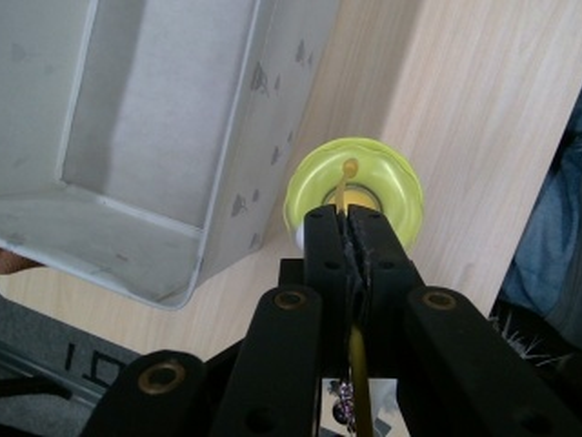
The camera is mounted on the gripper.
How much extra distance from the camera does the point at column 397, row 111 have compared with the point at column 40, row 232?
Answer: 2.9 inches
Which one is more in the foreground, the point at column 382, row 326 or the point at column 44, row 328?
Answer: the point at column 382, row 326
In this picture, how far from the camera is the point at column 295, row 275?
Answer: 3.8 inches
